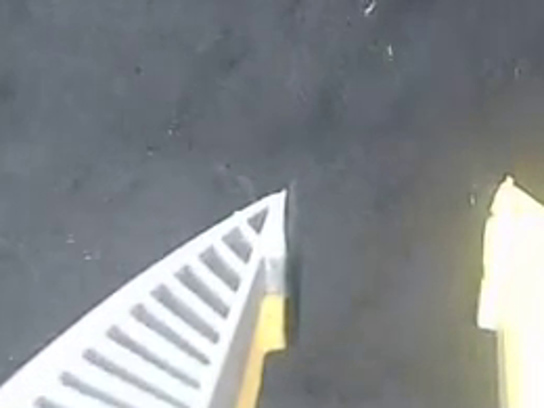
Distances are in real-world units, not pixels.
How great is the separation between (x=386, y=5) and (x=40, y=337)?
108 mm

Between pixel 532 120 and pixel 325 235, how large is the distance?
0.052 m

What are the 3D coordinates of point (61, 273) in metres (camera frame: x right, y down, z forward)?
(-0.047, 0.015, 0.228)

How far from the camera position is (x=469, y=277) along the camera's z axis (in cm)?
20.8

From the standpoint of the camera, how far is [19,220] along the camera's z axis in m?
0.229

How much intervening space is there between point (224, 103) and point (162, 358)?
0.124 meters

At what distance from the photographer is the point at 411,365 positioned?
0.212m

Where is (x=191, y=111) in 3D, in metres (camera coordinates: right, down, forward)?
(-0.018, -0.021, 0.219)

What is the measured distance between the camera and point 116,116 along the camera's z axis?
22.3 cm

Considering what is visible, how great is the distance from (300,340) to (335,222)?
2.7cm

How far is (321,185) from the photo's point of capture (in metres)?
0.214

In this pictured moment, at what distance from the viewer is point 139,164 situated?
222mm

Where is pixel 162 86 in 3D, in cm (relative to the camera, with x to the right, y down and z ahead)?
(-2.5, -2.7, 22.0)

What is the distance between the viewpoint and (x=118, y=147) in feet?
0.732

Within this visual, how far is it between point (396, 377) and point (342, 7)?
0.082 meters

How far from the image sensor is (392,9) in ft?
0.679

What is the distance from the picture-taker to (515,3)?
201 millimetres
